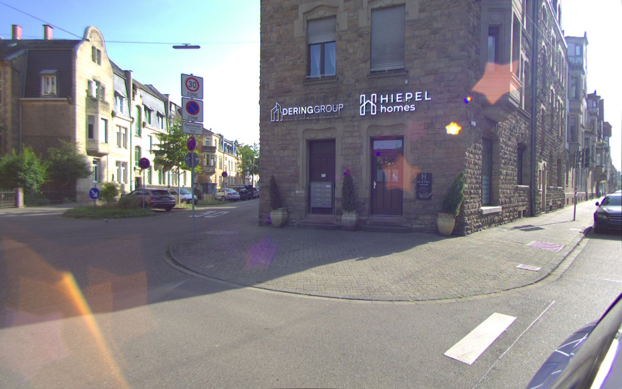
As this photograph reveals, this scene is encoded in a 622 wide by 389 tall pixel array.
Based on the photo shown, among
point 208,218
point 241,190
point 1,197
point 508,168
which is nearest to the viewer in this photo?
point 508,168

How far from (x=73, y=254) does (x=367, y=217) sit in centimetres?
808

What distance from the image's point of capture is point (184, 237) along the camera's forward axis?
30.9ft

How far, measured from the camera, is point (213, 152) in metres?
62.6

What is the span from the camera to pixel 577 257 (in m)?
7.29

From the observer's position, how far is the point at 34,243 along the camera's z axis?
8.48 meters

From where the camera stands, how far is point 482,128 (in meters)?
10.7

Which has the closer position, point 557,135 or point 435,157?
point 435,157

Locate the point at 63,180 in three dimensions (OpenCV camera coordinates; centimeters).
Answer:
(-2005, -83, 2652)

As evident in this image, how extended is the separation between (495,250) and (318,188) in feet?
18.9

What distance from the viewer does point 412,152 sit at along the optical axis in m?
10.2

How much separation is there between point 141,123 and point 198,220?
28.1m

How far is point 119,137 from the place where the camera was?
33782 millimetres

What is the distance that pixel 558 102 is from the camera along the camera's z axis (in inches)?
824

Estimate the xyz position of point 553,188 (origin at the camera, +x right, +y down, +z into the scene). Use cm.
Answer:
(1553, -15, 2024)

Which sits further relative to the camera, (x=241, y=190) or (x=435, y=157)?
(x=241, y=190)

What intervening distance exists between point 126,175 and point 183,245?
104 feet

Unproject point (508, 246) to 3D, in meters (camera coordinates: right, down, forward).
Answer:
(5.06, 1.35, 8.08)

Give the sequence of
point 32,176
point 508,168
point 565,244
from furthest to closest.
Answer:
point 32,176
point 508,168
point 565,244

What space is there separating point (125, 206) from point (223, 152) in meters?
55.2

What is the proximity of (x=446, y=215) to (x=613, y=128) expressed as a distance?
9980cm

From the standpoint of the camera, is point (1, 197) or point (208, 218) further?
point (1, 197)

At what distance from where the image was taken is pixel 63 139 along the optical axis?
89.8ft
